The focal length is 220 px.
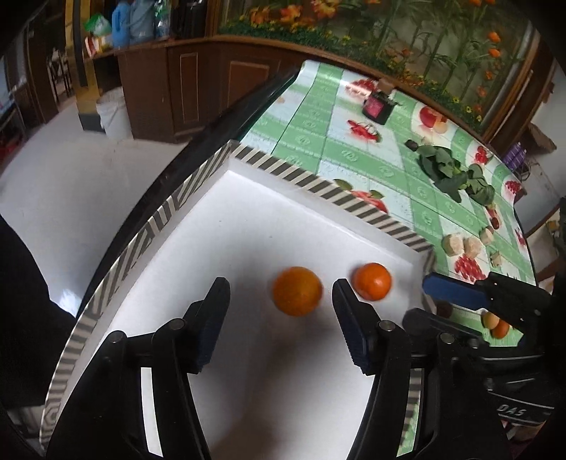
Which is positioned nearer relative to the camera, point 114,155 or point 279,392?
point 279,392

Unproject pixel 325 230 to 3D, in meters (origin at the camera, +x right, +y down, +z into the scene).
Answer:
(0.042, -0.001, 0.200)

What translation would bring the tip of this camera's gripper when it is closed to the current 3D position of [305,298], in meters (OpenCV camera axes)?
(0.016, 0.010, 0.009)

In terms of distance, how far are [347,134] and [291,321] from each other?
0.963ft

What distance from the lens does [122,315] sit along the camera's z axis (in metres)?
0.119

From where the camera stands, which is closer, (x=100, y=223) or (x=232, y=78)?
(x=100, y=223)

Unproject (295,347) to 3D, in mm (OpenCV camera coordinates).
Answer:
(10, 83, 140)

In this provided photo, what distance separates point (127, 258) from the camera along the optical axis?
111 millimetres

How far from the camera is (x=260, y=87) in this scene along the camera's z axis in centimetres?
36.0

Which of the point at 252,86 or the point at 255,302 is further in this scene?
the point at 252,86

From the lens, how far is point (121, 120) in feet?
3.672

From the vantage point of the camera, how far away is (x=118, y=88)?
40.39 inches

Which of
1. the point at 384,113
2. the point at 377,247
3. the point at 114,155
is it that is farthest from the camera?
the point at 114,155

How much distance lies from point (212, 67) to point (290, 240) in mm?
1284

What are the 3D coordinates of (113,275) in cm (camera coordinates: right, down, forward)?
(-10.1, 2.7, 10.1)

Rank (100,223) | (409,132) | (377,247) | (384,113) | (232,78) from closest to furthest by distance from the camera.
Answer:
(377,247) → (384,113) → (409,132) → (100,223) → (232,78)

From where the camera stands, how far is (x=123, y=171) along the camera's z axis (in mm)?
1100

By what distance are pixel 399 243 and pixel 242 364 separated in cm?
17.3

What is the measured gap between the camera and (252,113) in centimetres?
28.0

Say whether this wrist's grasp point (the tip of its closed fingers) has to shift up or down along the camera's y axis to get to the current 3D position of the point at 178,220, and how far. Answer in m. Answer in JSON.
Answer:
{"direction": "up", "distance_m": 0.043}

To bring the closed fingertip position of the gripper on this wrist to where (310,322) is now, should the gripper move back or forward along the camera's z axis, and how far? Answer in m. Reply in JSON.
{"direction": "forward", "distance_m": 0.022}

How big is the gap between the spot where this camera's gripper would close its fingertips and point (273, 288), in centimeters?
2.2

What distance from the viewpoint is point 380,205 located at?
24.1 cm

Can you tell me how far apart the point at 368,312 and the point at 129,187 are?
1.370 m

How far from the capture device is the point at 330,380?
0.130m

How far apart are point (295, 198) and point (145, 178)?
1.247 metres

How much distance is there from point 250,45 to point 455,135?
1044mm
